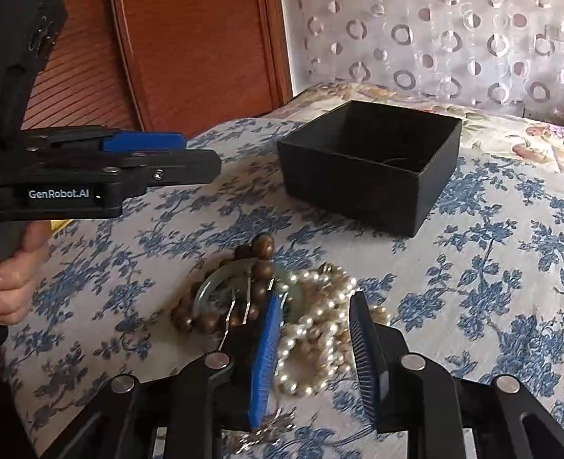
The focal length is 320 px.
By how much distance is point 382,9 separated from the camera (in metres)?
1.604

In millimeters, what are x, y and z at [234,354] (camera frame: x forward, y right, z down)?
(84, -14, 35)

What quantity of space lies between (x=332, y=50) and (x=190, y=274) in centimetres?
222.8

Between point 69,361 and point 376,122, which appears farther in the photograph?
point 376,122

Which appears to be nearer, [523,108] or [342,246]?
[342,246]

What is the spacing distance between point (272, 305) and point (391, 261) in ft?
0.419

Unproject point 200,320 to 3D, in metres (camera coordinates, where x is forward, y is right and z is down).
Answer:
(0.176, -0.049, 0.053)

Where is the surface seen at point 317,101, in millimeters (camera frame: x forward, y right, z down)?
(1260, 141, -543)

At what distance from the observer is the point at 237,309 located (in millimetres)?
188

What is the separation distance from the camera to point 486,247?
7.76 inches

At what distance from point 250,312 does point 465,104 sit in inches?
83.41

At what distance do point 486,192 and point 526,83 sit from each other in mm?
1904

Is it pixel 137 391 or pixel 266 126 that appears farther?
pixel 266 126

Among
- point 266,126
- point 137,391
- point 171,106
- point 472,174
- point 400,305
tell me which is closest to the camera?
point 137,391

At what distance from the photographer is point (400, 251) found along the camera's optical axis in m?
0.213

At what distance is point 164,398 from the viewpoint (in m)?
0.069

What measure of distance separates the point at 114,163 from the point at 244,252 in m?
0.113

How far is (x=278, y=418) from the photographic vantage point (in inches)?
5.50

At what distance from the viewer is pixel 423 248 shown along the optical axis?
0.691 feet

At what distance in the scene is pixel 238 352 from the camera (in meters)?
0.085

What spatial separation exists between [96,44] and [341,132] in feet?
2.730

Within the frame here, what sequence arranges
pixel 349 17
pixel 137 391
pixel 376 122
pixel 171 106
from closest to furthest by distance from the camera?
pixel 137 391 < pixel 376 122 < pixel 171 106 < pixel 349 17

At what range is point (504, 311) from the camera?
154mm
